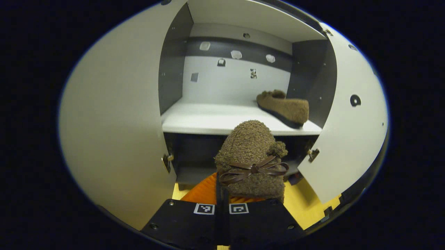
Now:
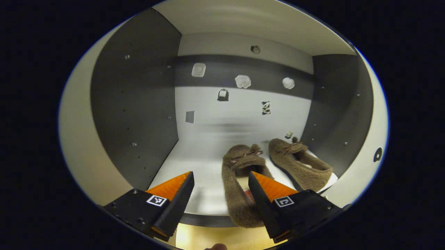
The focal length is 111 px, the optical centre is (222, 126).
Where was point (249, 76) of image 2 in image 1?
[241, 51]
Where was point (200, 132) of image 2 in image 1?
[201, 90]
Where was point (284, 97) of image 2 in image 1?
[268, 67]
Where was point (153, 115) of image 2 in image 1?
[174, 66]
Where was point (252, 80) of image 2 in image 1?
[242, 54]
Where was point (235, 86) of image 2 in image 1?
[231, 57]
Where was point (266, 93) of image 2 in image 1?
[253, 63]
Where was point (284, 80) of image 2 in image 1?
[267, 55]
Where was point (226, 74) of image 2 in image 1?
[225, 49]
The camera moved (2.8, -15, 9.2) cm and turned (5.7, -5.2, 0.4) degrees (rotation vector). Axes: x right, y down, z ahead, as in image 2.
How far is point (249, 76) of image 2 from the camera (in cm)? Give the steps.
Match in image 1: (241, 51)
Lens distortion: too large to triangulate
Depth by eye ≈ 29.4 cm
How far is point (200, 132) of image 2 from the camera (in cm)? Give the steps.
Match in image 1: (201, 90)
Lens distortion: too large to triangulate
Depth by eye ≈ 37.1 cm
